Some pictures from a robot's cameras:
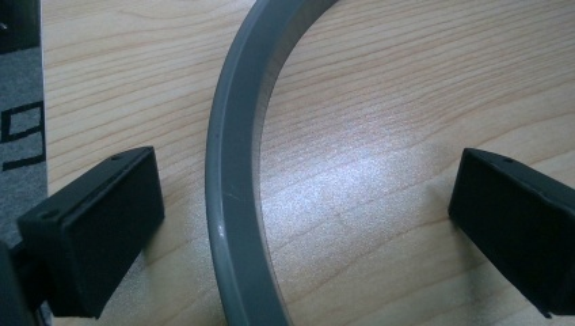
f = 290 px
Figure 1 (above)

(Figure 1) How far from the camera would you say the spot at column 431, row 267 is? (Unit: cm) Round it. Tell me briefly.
The camera is 9 centimeters from the spot at column 431, row 267.
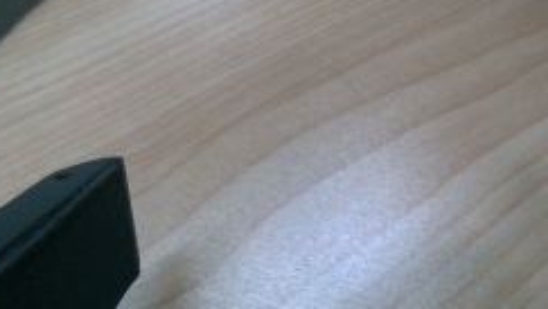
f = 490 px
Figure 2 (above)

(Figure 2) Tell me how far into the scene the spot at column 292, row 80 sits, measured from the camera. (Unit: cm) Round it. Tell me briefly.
Roughly 14 centimeters from the viewpoint.
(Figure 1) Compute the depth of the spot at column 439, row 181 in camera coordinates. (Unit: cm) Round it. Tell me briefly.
It's about 10 centimeters away.
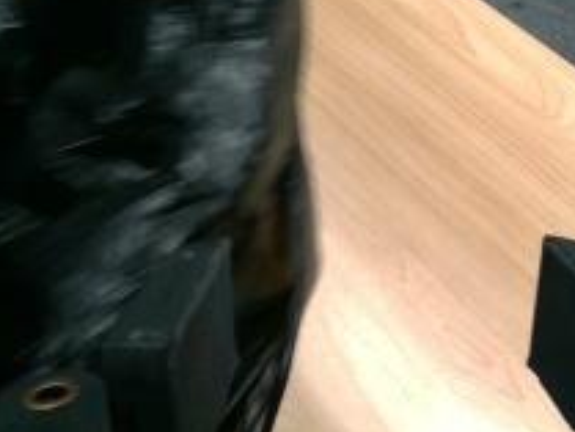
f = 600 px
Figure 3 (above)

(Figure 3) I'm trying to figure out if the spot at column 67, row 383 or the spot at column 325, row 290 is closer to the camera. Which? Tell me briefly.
the spot at column 67, row 383
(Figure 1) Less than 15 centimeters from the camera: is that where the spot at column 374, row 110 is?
Yes.
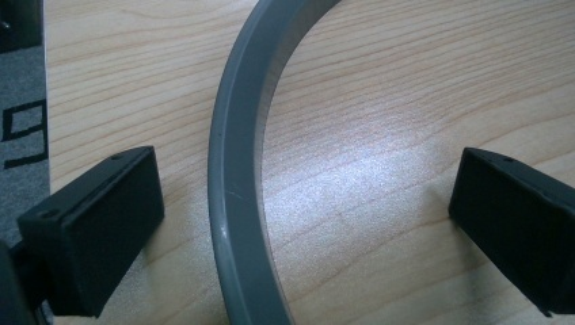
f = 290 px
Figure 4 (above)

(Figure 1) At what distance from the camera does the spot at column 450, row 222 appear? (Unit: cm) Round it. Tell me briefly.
It's roughly 9 centimeters from the lens.
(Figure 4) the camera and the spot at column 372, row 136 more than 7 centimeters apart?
Yes.
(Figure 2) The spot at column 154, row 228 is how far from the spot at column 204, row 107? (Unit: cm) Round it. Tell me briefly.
Around 4 centimeters.
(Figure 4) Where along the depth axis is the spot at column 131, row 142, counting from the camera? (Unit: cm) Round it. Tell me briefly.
10 centimeters.
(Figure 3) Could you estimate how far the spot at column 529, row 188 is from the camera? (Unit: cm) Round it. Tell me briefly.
About 40 centimeters from the camera.
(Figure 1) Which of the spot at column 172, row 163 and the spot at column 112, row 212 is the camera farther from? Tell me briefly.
the spot at column 172, row 163
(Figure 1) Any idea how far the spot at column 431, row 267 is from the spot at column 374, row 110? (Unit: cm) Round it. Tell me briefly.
approx 6 centimeters
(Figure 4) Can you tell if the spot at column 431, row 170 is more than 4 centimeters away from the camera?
Yes.
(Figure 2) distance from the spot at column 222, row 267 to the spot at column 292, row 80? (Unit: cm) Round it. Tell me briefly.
Roughly 5 centimeters in a straight line.
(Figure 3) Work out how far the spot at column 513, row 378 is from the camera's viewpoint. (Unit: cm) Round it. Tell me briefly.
34 centimeters.
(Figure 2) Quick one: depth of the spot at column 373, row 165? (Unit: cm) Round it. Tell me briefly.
It's about 12 centimeters away.
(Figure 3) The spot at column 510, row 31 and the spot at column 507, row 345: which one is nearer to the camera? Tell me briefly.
the spot at column 507, row 345
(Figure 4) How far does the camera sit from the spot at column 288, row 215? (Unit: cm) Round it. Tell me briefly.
The camera is 9 centimeters from the spot at column 288, row 215.
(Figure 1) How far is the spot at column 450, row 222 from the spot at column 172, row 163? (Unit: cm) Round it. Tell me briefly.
I get 9 centimeters.
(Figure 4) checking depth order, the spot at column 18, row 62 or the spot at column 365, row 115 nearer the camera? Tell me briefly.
Closer: the spot at column 365, row 115
